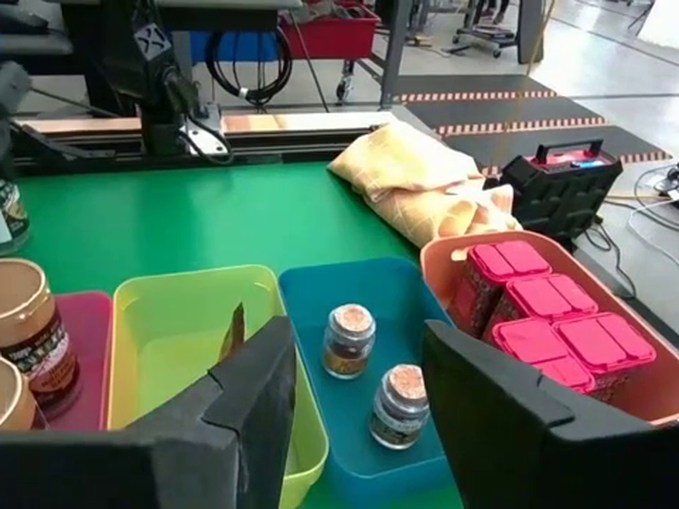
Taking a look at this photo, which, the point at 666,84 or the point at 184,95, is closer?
the point at 184,95

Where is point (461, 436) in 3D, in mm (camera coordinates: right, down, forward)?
(22, 32, 82)

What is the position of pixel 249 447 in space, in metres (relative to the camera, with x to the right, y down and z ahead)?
(-0.013, 0.028, 0.065)

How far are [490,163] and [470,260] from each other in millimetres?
2589

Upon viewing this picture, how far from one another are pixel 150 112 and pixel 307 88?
2.865m

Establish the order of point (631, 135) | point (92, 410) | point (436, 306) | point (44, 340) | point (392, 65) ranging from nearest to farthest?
1. point (44, 340)
2. point (92, 410)
3. point (436, 306)
4. point (392, 65)
5. point (631, 135)

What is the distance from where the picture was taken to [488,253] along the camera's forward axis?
1.368 feet

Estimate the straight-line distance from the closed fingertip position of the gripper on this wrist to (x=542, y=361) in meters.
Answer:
0.255

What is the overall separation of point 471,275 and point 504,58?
16.142ft

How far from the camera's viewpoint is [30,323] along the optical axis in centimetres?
27.2

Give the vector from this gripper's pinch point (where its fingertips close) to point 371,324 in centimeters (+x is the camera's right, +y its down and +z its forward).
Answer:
(1.9, 3.6, 25.6)

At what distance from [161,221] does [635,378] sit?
1.622ft

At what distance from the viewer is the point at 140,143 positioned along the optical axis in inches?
25.62

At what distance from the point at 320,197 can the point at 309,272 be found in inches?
9.20

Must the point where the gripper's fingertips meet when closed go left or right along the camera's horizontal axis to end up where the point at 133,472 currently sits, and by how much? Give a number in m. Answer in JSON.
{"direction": "left", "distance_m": 0.022}

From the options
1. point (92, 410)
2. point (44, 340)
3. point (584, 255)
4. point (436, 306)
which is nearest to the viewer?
point (44, 340)

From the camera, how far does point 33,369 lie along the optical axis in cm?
28.8

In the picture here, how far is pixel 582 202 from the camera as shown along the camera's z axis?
2.070 m

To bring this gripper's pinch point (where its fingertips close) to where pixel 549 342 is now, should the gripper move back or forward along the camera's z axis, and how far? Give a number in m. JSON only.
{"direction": "forward", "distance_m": 0.224}

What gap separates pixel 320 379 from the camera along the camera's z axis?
1.267 ft

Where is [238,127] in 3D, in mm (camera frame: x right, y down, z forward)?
(-163, -203, 733)

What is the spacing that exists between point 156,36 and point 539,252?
49.6 centimetres

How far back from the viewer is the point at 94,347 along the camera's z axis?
363mm

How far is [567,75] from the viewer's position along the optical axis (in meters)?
4.343

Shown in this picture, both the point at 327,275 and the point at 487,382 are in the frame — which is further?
the point at 327,275

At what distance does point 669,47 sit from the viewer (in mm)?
5127

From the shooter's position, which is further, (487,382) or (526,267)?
(526,267)
